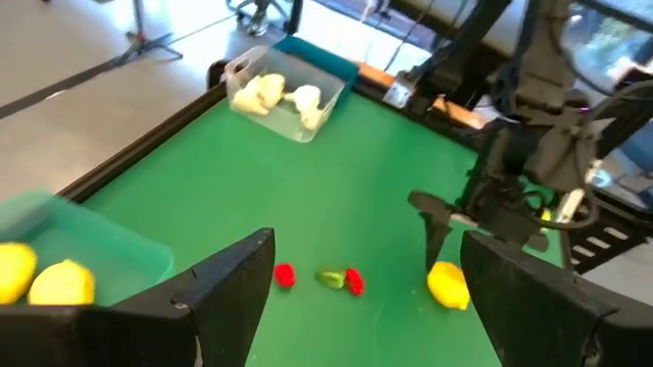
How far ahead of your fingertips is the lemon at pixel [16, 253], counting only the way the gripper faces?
19.4 cm forward.
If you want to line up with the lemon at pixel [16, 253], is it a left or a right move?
Pretty sure it's left.
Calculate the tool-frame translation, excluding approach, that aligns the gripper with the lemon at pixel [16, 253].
The gripper should go 33.1 cm left and 12.3 cm down.
